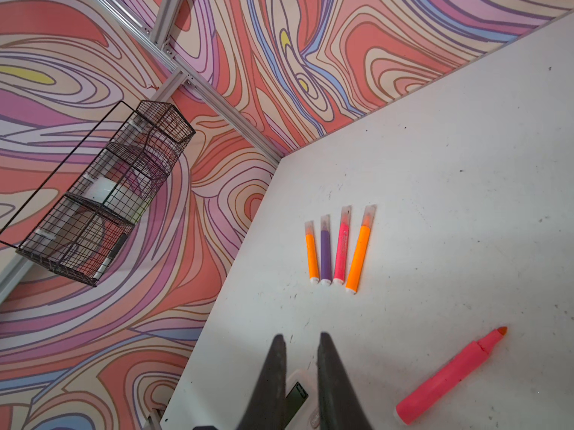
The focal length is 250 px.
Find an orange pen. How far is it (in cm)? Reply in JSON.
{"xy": [356, 266], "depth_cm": 36.0}
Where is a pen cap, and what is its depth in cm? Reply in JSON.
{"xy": [369, 212], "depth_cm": 40.0}
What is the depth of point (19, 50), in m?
0.533
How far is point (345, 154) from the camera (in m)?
0.568
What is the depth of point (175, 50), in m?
0.707
